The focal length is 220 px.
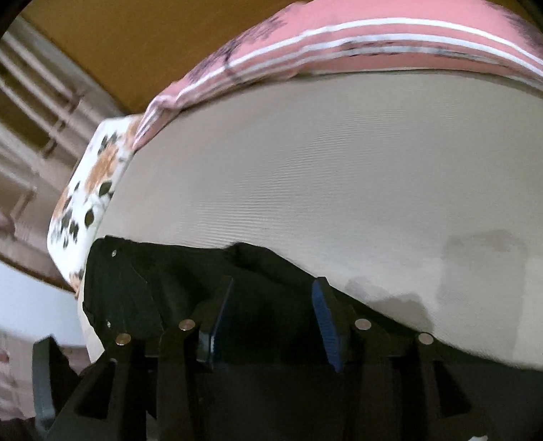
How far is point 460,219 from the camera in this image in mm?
115

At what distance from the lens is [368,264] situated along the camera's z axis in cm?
14.0

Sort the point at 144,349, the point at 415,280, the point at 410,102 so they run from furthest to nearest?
the point at 410,102 → the point at 415,280 → the point at 144,349

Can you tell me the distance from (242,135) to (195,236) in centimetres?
14.3

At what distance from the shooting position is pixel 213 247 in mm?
218

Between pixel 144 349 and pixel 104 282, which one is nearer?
pixel 144 349

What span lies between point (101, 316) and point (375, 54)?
1.653 ft

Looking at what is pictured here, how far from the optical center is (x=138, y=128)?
0.493 m

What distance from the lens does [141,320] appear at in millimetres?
186

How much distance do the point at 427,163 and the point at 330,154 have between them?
0.291 ft

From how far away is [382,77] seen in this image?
0.660 ft

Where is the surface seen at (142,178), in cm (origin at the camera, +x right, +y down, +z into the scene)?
(-27.5, -9.0, 40.9)

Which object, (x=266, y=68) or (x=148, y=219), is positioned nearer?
(x=266, y=68)

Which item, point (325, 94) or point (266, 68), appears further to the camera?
point (266, 68)

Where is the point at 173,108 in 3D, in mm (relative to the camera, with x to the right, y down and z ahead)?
(-218, -251, 415)

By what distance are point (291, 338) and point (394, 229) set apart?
10.2 cm

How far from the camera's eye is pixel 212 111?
0.360 metres

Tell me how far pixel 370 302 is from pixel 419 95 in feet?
0.692

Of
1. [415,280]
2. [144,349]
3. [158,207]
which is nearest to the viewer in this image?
[144,349]

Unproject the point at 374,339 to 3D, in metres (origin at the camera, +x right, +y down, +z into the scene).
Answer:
(0.039, 0.045, 0.069)

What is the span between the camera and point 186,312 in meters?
0.160

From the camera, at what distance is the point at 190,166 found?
1.023 feet

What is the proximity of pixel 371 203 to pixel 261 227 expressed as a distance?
9.7cm
